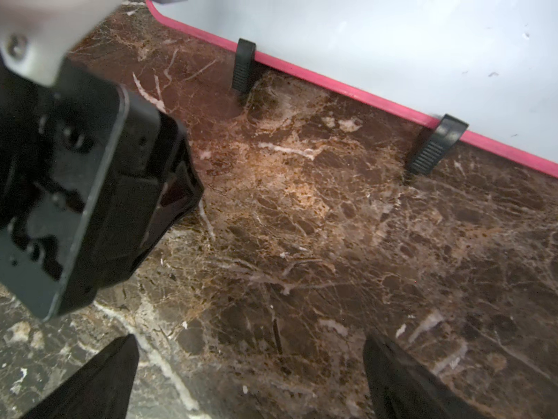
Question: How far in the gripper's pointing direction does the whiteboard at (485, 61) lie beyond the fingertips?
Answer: 83 millimeters.

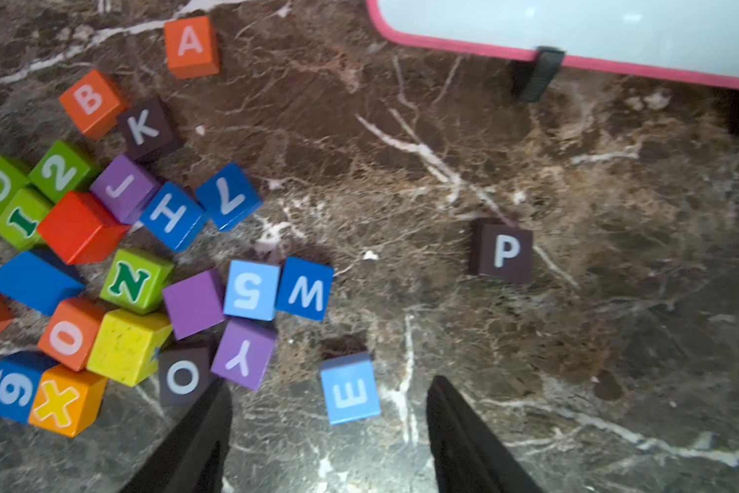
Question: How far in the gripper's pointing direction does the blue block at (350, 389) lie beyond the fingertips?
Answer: 63 millimeters.

